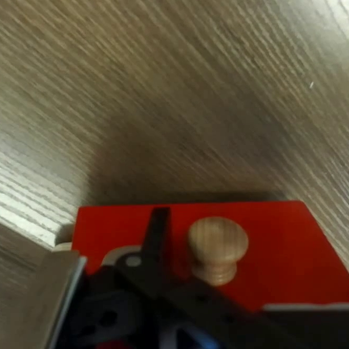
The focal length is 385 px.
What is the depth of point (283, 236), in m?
0.18
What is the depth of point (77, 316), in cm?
9.5
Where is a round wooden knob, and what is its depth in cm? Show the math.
Pixel: (219, 241)
Endpoints: (187, 236), (239, 261)
Span in pixels = √((239 - 187)² + (261 - 236)²) = 58 px
Real span ≈ 2.4 cm
Depth = focal length · real span / span in pixels = 385 · 2.4 / 58 = 15.9 cm
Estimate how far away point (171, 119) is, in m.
0.18
